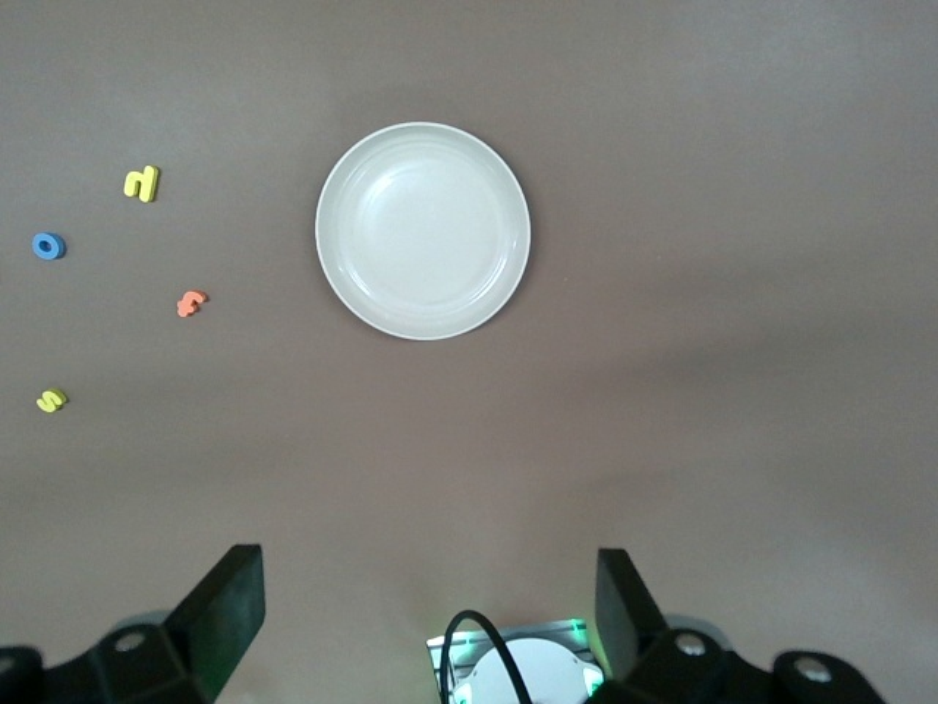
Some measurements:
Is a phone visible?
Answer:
no
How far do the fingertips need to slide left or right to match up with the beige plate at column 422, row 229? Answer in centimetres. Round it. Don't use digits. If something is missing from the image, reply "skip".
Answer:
three centimetres to the left
